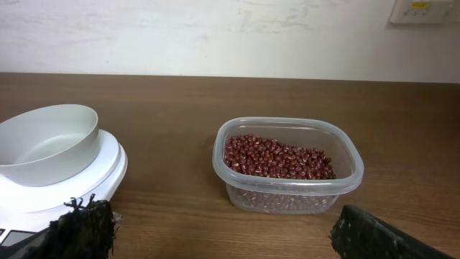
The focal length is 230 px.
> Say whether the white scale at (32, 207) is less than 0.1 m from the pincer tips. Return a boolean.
false
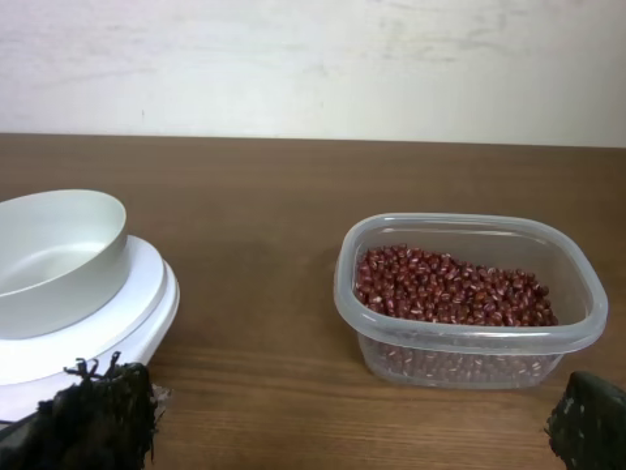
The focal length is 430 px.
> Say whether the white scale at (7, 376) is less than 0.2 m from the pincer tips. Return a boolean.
false
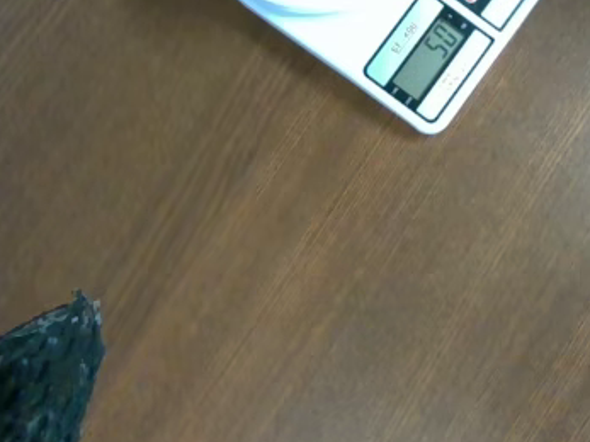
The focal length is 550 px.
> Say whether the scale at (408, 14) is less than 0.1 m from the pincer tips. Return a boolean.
false
